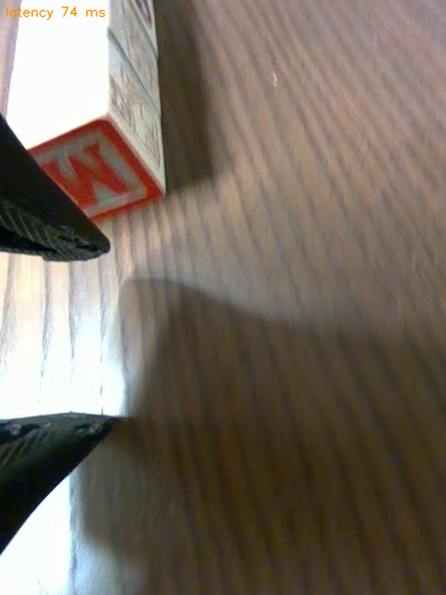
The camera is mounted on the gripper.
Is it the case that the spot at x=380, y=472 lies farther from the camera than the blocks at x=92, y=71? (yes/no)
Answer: No.
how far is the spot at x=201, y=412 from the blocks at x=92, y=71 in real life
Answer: Roughly 83 millimeters.
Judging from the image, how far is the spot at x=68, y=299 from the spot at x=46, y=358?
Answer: Roughly 17 millimeters.
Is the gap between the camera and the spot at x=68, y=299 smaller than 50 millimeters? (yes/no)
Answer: No.
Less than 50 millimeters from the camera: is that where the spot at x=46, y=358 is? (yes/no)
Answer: No.
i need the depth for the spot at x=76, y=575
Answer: Roughly 80 millimeters.
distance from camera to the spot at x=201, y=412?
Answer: Roughly 86 millimeters.
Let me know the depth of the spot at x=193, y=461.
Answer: Roughly 82 millimeters.
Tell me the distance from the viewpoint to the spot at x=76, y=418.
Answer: Roughly 85 millimeters.
